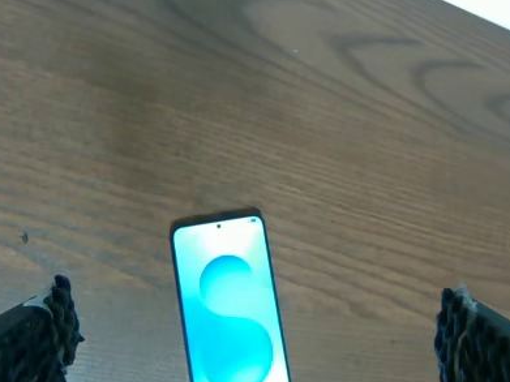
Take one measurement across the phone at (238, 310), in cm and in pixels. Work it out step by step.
True span: about 7.3 cm
Opposite edges: (181, 319), (277, 304)
Span in the image = sqrt((277 - 181)^2 + (319 - 304)^2) = 97 px
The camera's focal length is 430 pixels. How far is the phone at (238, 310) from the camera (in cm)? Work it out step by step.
Depth = focal length * true span / span in the image = 430 * 7.3 / 97 = 32.4 cm
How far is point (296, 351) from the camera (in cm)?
34.0
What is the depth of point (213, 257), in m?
0.321
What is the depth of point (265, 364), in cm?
31.9
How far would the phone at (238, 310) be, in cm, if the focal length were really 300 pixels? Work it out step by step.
Depth = focal length * true span / span in the image = 300 * 7.3 / 97 = 22.6 cm
